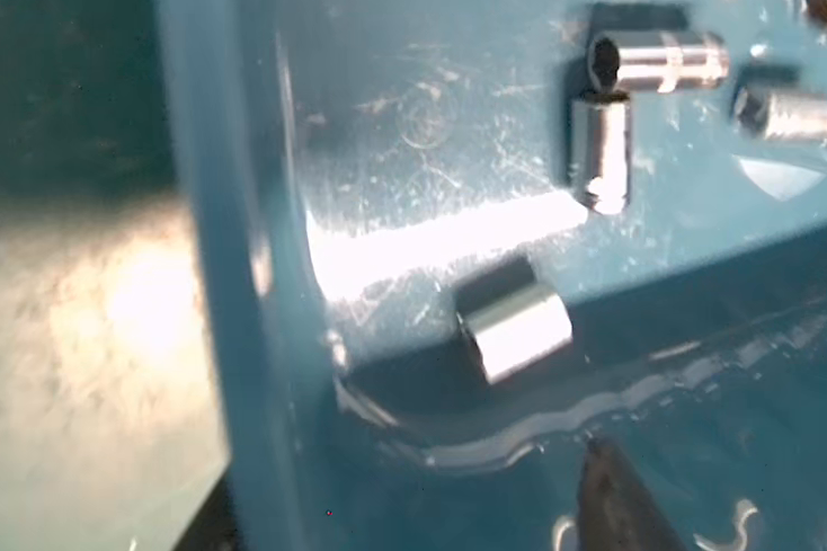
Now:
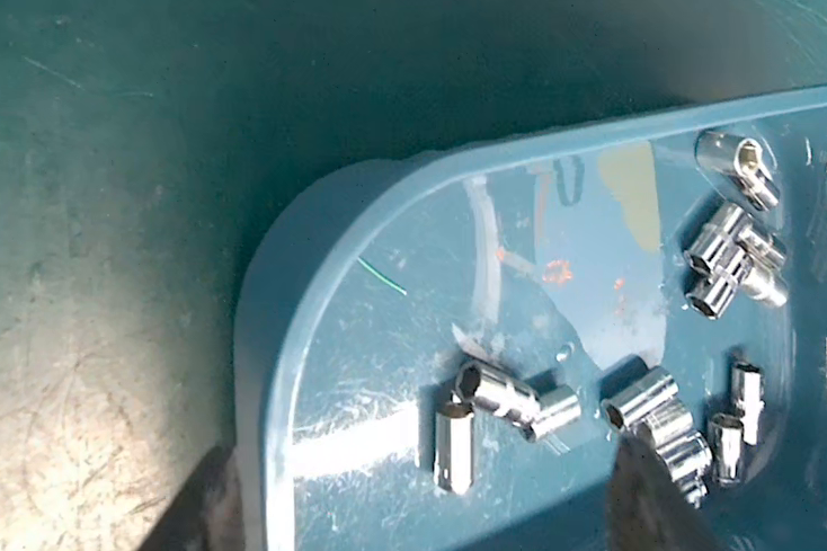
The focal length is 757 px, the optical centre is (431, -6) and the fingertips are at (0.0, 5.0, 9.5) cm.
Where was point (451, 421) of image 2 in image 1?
[599, 111]
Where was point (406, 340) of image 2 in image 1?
out of view
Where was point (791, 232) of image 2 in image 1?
out of view
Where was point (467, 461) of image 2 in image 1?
[620, 173]
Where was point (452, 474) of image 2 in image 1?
[600, 188]
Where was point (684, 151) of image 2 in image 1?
out of view
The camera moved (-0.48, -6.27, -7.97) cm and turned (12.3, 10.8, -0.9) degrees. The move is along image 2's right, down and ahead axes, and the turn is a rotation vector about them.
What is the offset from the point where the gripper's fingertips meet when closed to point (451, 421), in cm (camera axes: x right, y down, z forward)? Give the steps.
In image 1: (599, 111)
Lens distortion: small, but non-square pixels can throw off triangulation
Depth: about 22.1 cm
Right of the camera: about 0.6 cm
Down from the camera: about 11.6 cm
Offset = (right, down, depth) - fingertips = (0.6, 11.6, 22.1) - (0.0, 5.0, 9.5) = (0.6, 6.6, 12.6) cm
Would the fingertips close on that exact spot? no
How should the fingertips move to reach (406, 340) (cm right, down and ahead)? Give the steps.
In image 1: out of view, so can't triangulate
Depth: about 22.0 cm
Right of the camera: about -0.7 cm
Down from the camera: about 9.4 cm
Offset = (right, down, depth) - fingertips = (-0.7, 9.4, 22.0) - (0.0, 5.0, 9.5) = (-0.7, 4.4, 12.5) cm
Would the fingertips close on that exact spot? no
